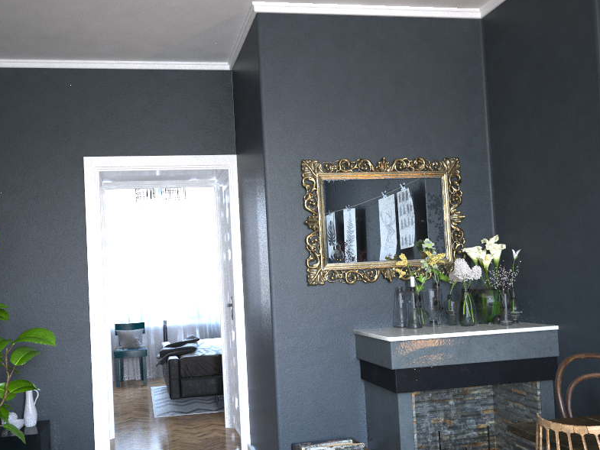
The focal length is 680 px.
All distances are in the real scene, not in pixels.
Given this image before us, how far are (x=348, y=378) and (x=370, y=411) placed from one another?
0.77 feet

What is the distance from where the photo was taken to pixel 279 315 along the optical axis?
4.07 metres

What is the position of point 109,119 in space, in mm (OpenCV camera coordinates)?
(-1426, -789, 5056)

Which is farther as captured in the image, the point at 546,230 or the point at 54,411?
the point at 54,411

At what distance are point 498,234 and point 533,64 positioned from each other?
107 cm

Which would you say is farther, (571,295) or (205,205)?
(205,205)

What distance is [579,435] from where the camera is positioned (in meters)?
2.32

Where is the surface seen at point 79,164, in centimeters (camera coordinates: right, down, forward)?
(-163, -45, 498)

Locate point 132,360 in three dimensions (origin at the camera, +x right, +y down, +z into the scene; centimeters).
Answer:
(-233, 189, 929)

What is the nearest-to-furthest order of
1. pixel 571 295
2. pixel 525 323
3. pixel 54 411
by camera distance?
pixel 571 295, pixel 525 323, pixel 54 411

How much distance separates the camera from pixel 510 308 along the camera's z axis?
13.1 feet

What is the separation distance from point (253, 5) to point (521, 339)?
252 centimetres

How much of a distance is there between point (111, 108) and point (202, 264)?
478cm

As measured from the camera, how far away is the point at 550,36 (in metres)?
3.83

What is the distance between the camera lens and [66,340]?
15.9ft

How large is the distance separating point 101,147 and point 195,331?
4929 mm

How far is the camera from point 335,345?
4.14m

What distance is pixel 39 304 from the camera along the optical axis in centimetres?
482

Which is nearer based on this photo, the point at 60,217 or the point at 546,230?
the point at 546,230

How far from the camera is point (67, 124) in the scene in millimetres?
4980

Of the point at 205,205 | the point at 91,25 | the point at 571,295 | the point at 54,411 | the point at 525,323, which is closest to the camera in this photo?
the point at 571,295

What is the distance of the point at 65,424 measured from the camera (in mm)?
4788

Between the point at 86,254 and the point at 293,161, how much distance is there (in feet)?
5.93
